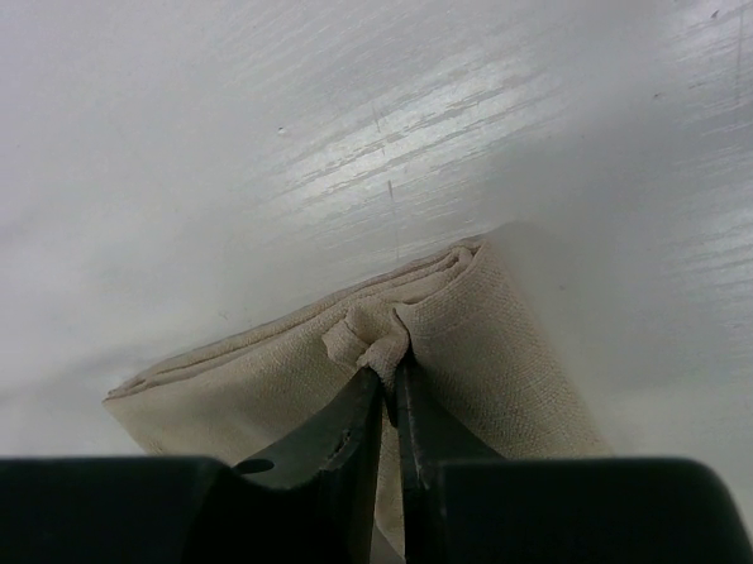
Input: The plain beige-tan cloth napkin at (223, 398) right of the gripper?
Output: no
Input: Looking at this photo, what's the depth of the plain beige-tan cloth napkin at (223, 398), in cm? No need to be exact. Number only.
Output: 18
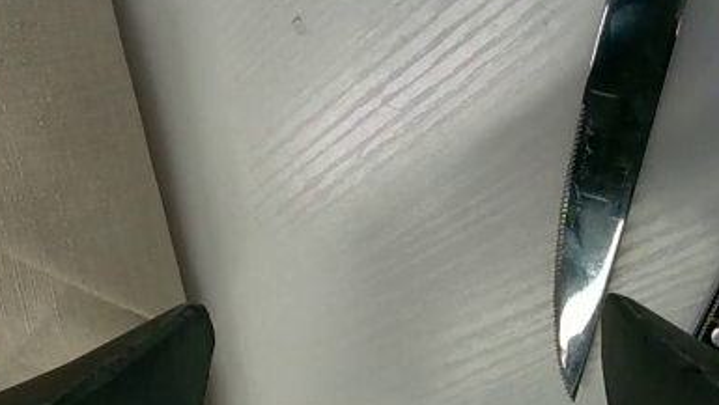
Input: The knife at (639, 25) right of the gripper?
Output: yes
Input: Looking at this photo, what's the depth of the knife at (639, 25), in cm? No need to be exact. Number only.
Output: 17
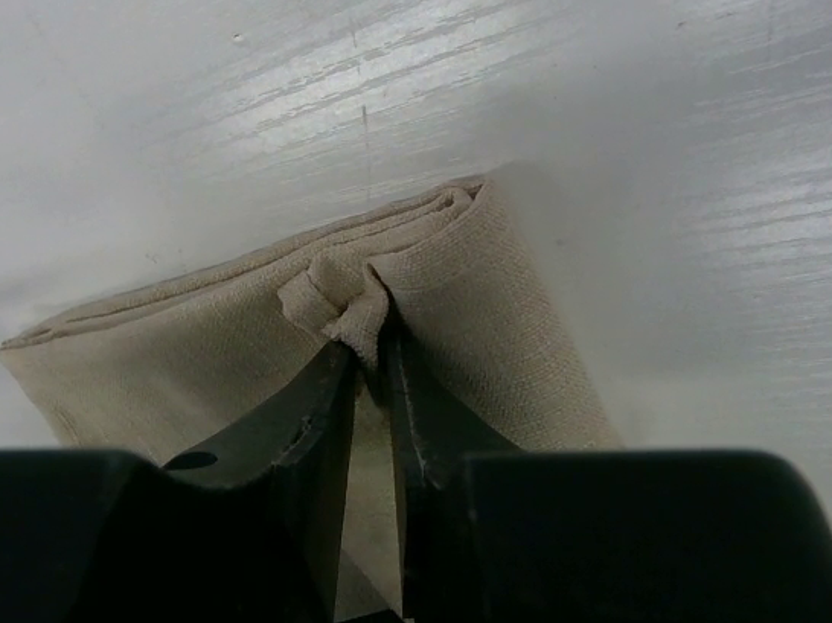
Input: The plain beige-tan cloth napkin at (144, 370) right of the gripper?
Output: no
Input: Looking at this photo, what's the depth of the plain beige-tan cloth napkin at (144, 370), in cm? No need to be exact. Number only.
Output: 18
